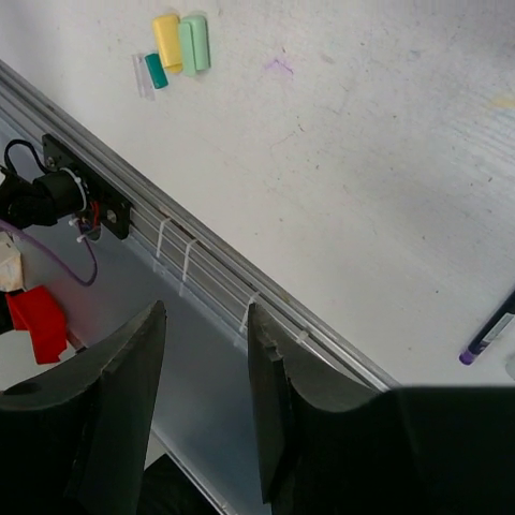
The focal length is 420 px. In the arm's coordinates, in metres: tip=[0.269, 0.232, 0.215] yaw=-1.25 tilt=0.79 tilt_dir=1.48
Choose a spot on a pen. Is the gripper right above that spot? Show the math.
Pen: pixel (513, 306)
Spot straight below the gripper: (426, 161)
Error right in the picture: about 0.079 m
Error up in the picture: about -0.076 m
Picture right, in the arm's axes = (cos(yaw), sin(yaw)) = (cos(-1.25), sin(-1.25)) = (0.315, -0.949)
Picture up, in the arm's axes = (-sin(yaw), cos(yaw)) = (0.949, 0.315)
Move = error right * picture right + error up * picture up = 0.079 * (0.315, -0.949) + (-0.076) * (0.949, 0.315) = (-0.047, -0.099) m
Goal = tip + move = (0.269, 0.232) + (-0.047, -0.099) = (0.222, 0.133) m
Distance to move = sqrt((-0.047)^2 + (-0.099)^2) = 0.110 m
Lined up (within 0.02 m)? 0.110 >= 0.02, so no
